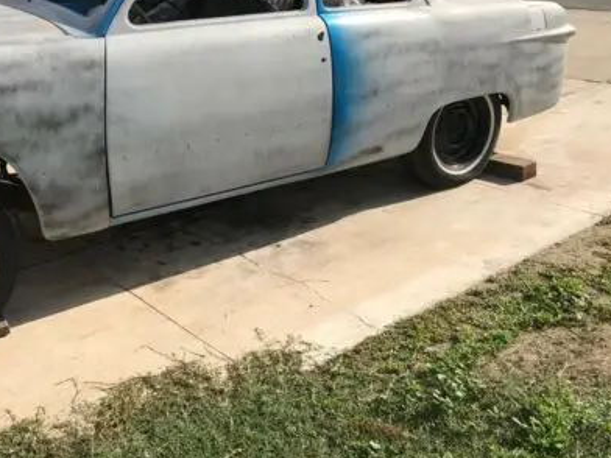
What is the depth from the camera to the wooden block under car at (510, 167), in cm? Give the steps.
Edge pixels: (487, 162), (537, 174)
True size across the view ≈ 30.8 cm
Apparent size = √((537 - 487)² + (174 - 162)²) = 51 px
Focal length ≈ 900 px
Depth = focal length · true size / apparent size = 900 · 30.8 / 51 = 543.5 cm
